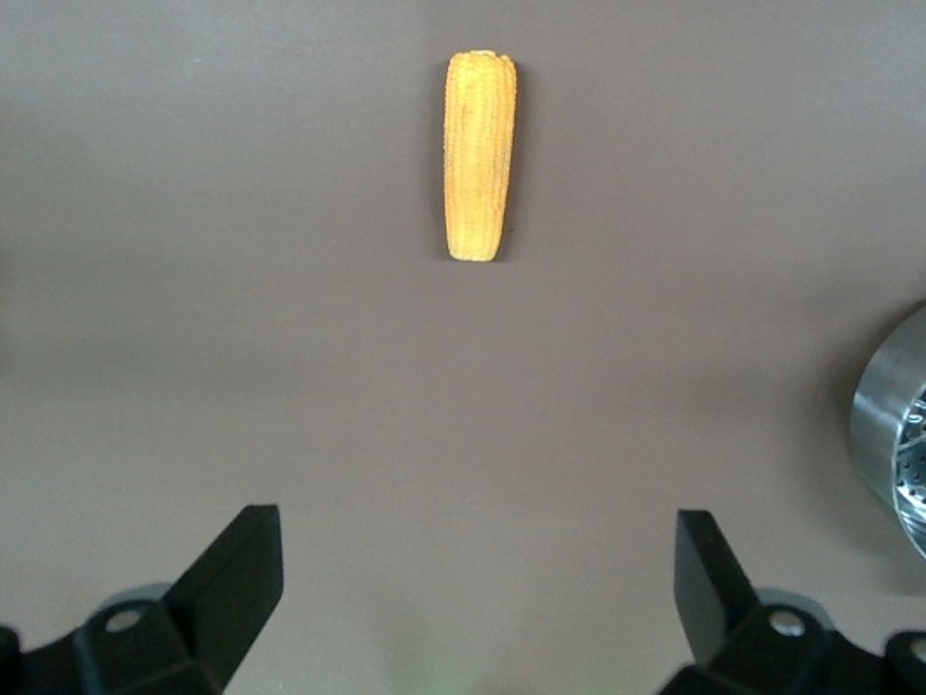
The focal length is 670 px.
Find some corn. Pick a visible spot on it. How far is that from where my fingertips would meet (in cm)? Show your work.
Where the fingertips would meet: pixel (484, 525), depth ≈ 16.4 cm
Corn: pixel (480, 96), depth ≈ 47.8 cm
Ahead = object depth - fingertip depth = 47.8 - 16.4 = 31.4 cm
Right of the fingertips ≈ -2.4 cm
Down from the fingertips ≈ -19.1 cm
Distance = √(ahead² + right² + down²) = √(31.4² + (-2.4)² + (-19.1)²) = 36.8 cm
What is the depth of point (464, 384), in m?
0.577
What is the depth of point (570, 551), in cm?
61.1
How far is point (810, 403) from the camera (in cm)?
56.9
